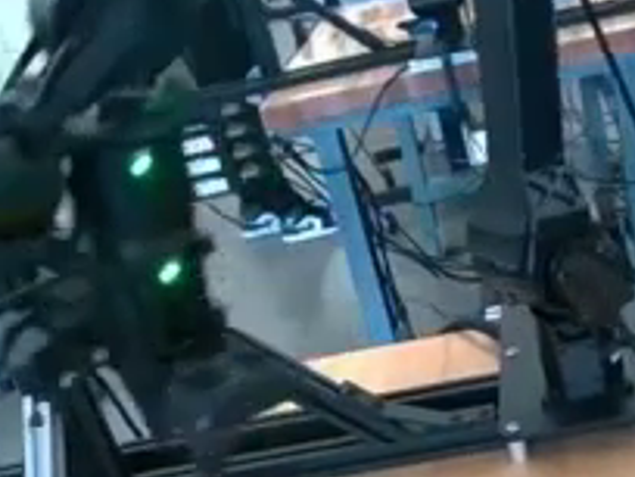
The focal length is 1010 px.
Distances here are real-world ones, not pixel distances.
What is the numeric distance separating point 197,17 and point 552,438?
0.343m

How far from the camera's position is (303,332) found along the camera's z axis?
8.755 ft

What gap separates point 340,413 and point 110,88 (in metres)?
0.290

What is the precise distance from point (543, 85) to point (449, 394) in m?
0.242

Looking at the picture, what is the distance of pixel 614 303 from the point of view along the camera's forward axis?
0.630 m

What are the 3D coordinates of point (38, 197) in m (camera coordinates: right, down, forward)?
(-0.127, -0.017, 0.502)

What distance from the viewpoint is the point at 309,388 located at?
2.252 ft

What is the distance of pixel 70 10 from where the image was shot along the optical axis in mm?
496

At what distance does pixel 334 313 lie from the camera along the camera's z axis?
8.907 ft

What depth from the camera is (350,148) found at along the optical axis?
6.403 ft

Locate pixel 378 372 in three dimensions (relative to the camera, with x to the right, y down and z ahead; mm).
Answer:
(52, 110, 819)

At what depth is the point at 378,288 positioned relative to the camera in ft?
6.702

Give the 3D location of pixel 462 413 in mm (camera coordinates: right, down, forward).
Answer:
(102, 122, 690)

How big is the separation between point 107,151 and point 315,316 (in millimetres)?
2235

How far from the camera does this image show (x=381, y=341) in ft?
6.847

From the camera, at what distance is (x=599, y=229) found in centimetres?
62.5
